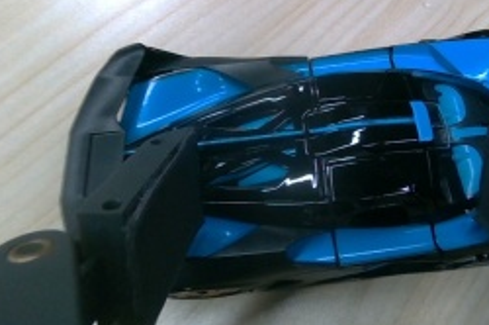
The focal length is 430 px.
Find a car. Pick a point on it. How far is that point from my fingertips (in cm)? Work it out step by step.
Where the fingertips would meet: pixel (335, 155), depth ≈ 11.4 cm
Car: pixel (341, 138), depth ≈ 11.0 cm
Ahead = object depth − fingertip depth = 11.0 − 11.4 = -0.4 cm
Right of the fingertips ≈ 0.1 cm
Down from the fingertips ≈ -0.5 cm
Total distance = √(ahead² + right² + down²) = √((-0.4)² + 0.1² + (-0.5)²) = 0.6 cm
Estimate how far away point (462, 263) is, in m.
0.117
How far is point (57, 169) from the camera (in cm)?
14.2
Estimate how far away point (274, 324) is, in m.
0.119
